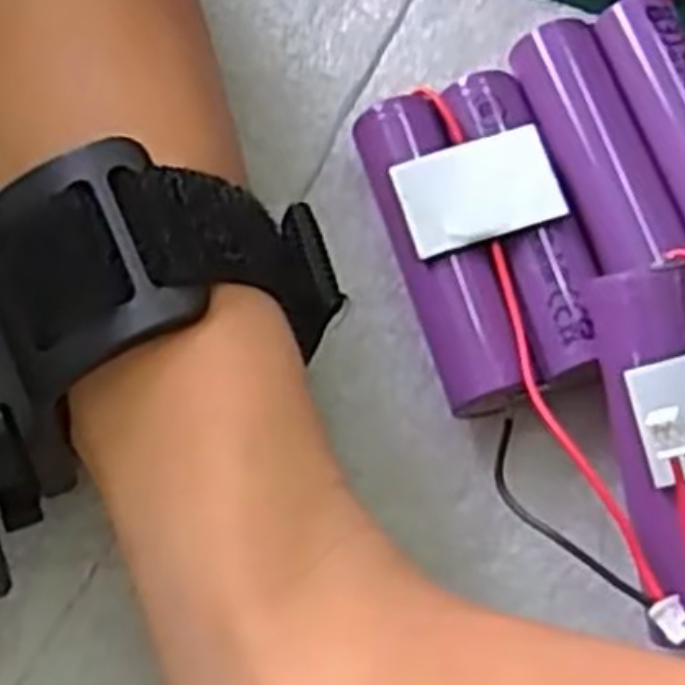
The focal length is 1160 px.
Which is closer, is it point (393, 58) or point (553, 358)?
point (553, 358)

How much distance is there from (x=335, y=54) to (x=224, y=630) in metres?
0.143

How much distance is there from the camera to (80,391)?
184mm

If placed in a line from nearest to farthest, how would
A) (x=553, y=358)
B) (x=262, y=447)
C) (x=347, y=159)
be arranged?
(x=262, y=447), (x=553, y=358), (x=347, y=159)

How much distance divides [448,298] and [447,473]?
35 millimetres

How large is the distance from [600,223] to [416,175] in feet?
0.121

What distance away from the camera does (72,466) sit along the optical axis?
224 mm

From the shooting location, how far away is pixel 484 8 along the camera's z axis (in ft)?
0.863

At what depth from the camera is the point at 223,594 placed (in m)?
0.162

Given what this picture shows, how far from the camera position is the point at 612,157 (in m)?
0.228

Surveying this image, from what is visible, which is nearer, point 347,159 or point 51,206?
point 51,206

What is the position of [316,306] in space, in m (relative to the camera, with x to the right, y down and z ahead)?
(-0.004, -0.006, 0.199)

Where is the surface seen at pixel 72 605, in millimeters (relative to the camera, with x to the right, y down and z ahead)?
(-51, 50, 225)

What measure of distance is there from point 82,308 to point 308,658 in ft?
0.208

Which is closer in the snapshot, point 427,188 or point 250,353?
point 250,353

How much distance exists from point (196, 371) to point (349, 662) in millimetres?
50

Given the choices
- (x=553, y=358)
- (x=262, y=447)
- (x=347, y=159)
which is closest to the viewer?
(x=262, y=447)

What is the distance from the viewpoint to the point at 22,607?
225mm

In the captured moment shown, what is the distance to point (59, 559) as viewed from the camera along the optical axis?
22.8cm

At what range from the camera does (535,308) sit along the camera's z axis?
22.0 cm

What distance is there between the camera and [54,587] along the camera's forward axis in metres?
0.226

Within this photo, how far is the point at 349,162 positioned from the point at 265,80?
0.028 metres

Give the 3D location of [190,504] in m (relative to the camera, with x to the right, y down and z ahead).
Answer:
(-0.022, 0.023, 0.170)
